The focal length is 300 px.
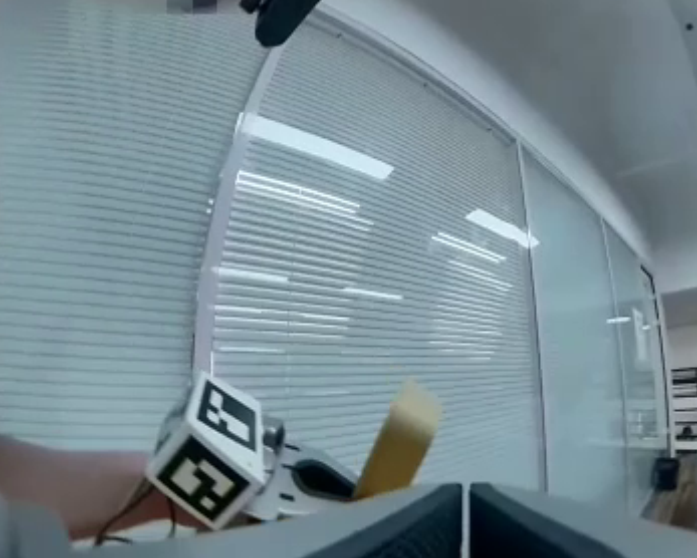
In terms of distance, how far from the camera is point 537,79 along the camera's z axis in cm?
173.0

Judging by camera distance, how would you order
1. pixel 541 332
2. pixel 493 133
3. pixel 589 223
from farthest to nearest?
pixel 589 223
pixel 493 133
pixel 541 332

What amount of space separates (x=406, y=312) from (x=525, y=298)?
1.902ft

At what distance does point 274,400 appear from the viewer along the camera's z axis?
606mm

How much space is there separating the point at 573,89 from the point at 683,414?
15.774 ft

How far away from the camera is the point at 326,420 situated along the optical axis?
63.4cm

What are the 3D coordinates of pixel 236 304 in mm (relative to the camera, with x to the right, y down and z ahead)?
(-226, 46, 633)

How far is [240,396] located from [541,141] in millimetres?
1925

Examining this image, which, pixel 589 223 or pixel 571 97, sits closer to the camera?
pixel 589 223

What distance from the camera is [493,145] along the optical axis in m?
1.215

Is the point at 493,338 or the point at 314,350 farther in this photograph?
the point at 493,338

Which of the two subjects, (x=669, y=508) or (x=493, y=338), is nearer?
(x=493, y=338)

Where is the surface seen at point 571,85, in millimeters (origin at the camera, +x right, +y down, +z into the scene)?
(1624, -1693, 1863)

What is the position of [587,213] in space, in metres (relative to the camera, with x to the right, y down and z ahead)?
(1.522, -0.508, 1.596)

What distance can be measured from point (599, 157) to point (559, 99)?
73.8cm

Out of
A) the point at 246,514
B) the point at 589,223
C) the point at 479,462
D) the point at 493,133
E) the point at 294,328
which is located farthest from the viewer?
the point at 589,223

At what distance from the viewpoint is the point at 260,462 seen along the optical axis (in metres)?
0.201

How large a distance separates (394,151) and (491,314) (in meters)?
0.614

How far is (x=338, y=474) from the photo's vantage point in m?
0.259

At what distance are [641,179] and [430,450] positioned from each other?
386.0 centimetres

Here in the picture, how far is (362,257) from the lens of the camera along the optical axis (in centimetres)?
78.4

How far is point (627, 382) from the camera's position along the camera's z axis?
4.661 ft

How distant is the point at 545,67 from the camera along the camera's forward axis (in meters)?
1.807
